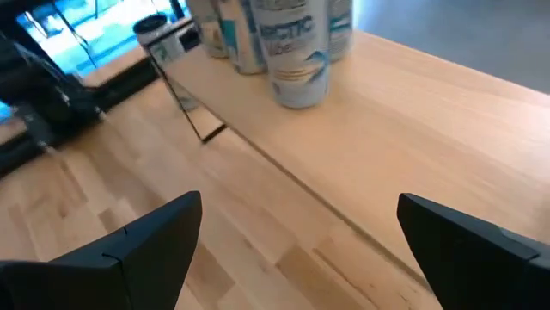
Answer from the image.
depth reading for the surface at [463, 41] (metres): 1.786
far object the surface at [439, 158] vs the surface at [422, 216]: surface at [439, 158]
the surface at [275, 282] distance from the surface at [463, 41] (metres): 2.083
